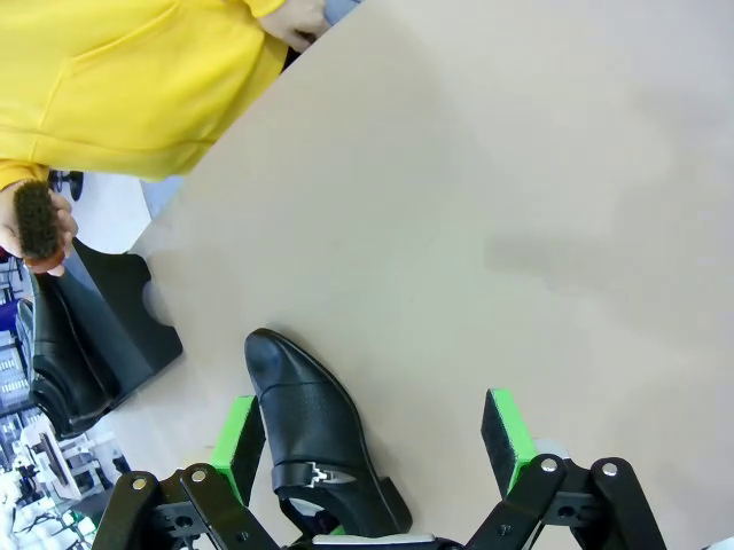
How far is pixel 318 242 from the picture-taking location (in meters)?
0.391

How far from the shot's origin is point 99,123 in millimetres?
395

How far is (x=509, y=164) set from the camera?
0.947 ft

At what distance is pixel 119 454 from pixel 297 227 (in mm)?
3401

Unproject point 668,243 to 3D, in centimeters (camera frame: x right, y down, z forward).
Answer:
(21.1, -2.8, 23.7)

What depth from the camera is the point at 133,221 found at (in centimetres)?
221.5

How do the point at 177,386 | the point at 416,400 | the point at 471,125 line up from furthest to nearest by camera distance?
the point at 177,386, the point at 416,400, the point at 471,125

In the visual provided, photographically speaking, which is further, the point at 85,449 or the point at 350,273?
the point at 85,449

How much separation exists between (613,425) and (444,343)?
0.159 metres

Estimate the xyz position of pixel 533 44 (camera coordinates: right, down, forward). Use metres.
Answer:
(0.125, -0.180, 0.258)

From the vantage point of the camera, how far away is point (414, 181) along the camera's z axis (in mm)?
331

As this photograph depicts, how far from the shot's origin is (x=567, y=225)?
0.275 m

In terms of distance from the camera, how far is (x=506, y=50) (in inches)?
10.63

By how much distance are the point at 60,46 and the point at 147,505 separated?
1.569ft

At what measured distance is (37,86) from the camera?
0.327 metres

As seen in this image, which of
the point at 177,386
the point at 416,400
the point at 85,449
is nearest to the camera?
the point at 416,400

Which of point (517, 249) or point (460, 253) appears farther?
point (460, 253)

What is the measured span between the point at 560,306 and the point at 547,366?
0.160 feet

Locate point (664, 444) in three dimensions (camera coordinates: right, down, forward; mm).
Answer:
(237, 128, 254)

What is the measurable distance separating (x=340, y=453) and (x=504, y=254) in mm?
228

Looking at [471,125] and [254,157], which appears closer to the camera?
[471,125]

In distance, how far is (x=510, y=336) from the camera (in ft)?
1.024

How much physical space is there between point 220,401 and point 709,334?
550mm
